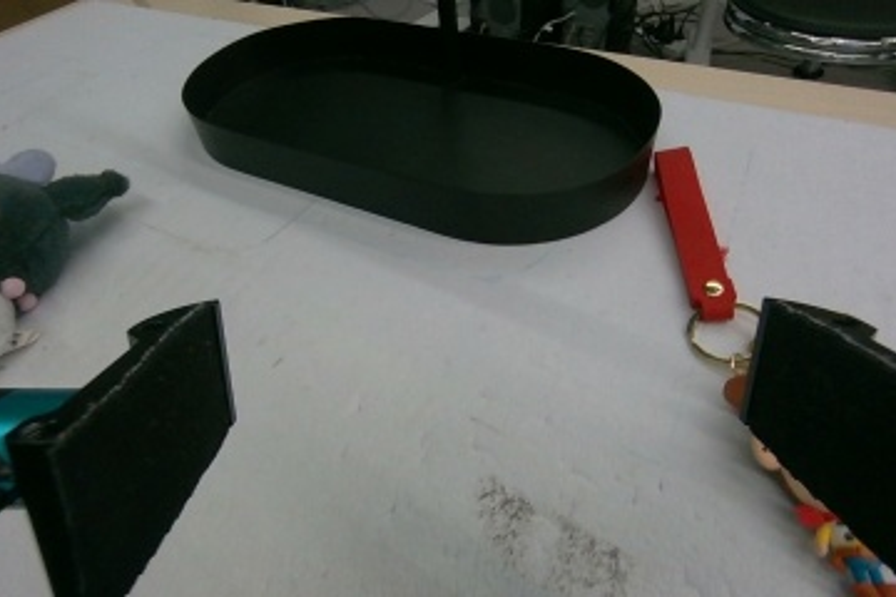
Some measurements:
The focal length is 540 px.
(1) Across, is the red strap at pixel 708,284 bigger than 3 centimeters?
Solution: No
